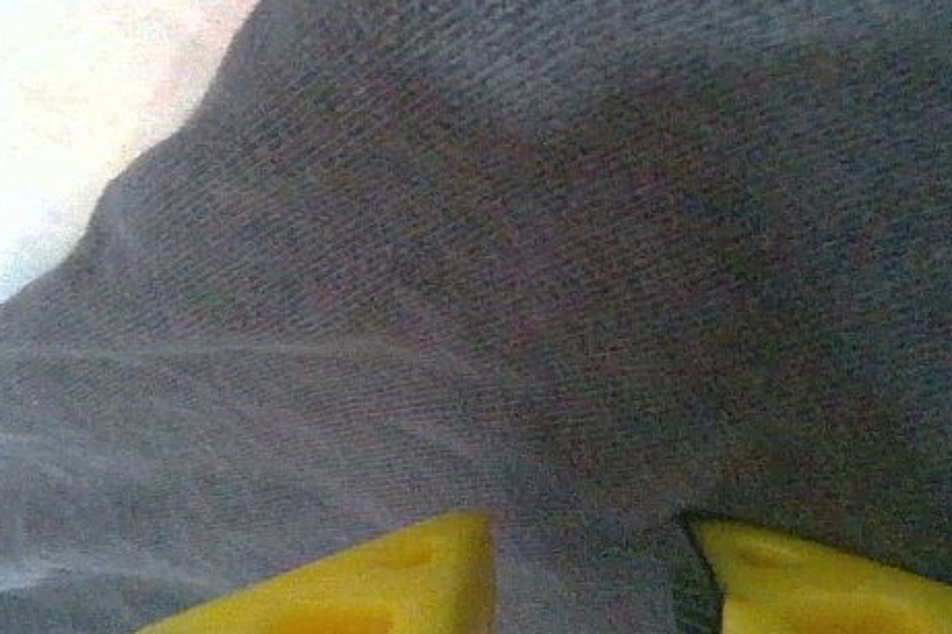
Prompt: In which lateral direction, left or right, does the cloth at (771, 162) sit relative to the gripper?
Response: Going by the photo, right.

